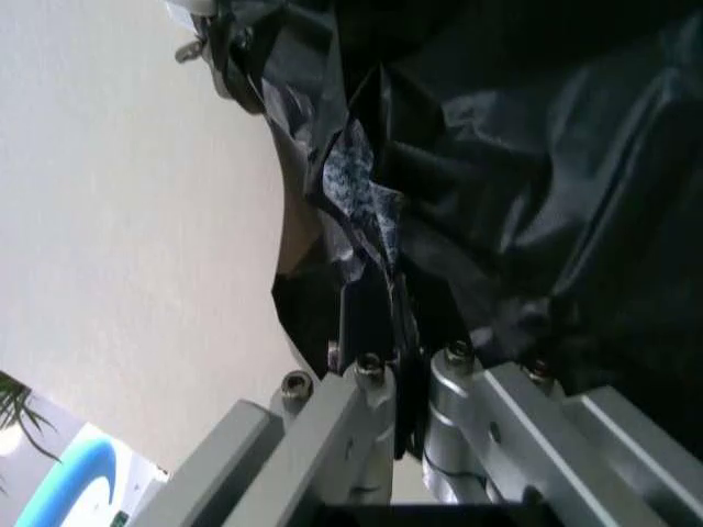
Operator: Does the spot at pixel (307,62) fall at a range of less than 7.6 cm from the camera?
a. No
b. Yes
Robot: a
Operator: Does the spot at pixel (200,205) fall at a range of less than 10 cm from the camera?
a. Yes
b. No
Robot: b
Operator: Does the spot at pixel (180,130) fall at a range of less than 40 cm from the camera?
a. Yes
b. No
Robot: a
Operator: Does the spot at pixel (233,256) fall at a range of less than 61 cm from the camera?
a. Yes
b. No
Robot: a
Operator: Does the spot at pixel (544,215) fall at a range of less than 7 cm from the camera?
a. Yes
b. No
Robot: b
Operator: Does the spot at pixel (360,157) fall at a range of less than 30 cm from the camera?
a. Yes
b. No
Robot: a
